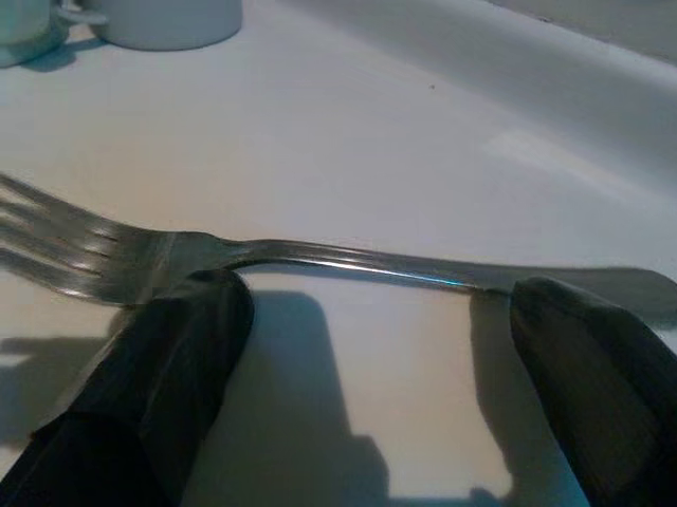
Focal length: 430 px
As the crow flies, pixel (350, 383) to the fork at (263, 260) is 3.9 cm.
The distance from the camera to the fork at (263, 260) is 11.2 cm.
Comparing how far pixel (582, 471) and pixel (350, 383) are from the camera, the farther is pixel (350, 383).
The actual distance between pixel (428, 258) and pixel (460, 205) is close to 3.0 cm.
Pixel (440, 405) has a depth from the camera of 9.5 cm.
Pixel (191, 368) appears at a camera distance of 7.1 cm.
